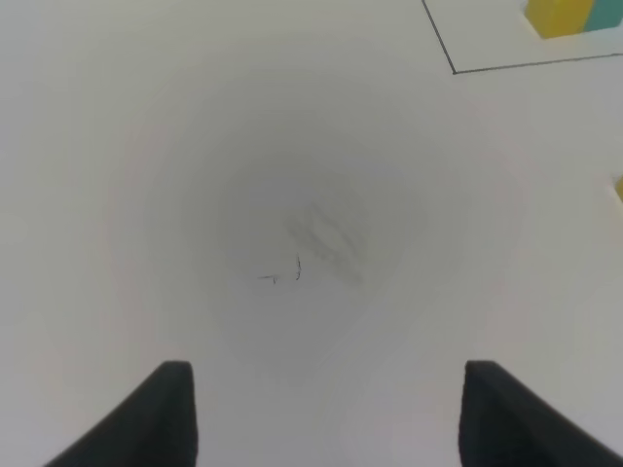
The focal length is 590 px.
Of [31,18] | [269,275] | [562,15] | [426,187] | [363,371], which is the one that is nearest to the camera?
[363,371]

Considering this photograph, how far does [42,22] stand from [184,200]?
240 millimetres

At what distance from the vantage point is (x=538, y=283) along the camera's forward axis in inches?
13.86

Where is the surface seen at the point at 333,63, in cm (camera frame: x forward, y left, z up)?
(46.7, -1.8, 13.1)

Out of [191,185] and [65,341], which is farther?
[191,185]

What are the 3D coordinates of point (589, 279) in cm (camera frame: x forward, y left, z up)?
(35.2, -16.5, -2.9)

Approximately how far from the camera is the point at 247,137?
1.397 ft

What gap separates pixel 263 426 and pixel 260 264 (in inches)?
3.89

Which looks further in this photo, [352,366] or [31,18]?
[31,18]

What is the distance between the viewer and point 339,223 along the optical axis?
0.381 meters

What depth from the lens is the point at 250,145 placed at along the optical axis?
1.383ft

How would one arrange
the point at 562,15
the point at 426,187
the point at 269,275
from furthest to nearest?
the point at 562,15
the point at 426,187
the point at 269,275

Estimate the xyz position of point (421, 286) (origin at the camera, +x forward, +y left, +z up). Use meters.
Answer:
(0.353, -0.066, -0.033)

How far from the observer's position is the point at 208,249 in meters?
0.372

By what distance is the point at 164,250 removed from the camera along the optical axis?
0.373 m

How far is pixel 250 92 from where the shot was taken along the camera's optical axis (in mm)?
452

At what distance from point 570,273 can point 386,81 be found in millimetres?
197

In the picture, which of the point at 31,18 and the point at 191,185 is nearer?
the point at 191,185

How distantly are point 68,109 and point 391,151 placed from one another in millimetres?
242

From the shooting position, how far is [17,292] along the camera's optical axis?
0.359 metres

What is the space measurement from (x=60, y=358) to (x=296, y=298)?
0.136 meters

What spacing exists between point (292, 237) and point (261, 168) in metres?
0.062

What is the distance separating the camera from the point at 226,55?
47.6 centimetres
